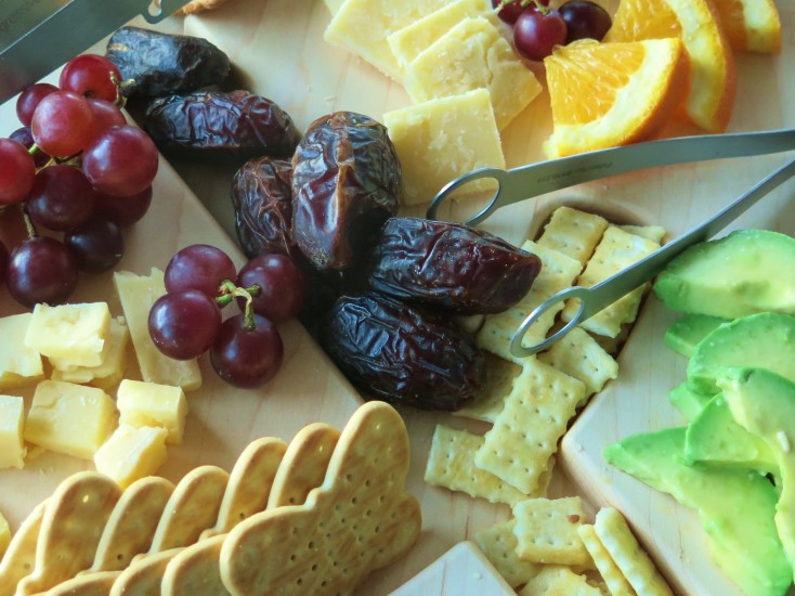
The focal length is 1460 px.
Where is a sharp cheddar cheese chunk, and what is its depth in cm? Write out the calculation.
Pixel: (473, 69)
Endpoints: (416, 57), (541, 85)
Apparent size = √((541 - 416)² + (85 - 57)²) = 128 px
Physical size ≈ 4.1 cm
Distance = focal length × physical size / apparent size = 1460 × 4.1 / 128 = 46.8 cm
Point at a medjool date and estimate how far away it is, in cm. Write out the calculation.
Pixel: (450, 266)
Endpoints: (373, 253), (532, 281)
Apparent size = √((532 - 373)² + (281 - 253)²) = 161 px
Physical size ≈ 4.6 cm
Distance = focal length × physical size / apparent size = 1460 × 4.6 / 161 = 41.7 cm
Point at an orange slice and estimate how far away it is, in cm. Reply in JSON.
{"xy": [688, 23], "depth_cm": 46.3}
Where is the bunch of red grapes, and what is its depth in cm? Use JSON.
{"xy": [29, 180], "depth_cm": 42.5}
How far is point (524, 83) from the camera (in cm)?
47.0
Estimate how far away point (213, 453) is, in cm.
41.3
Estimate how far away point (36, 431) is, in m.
0.405
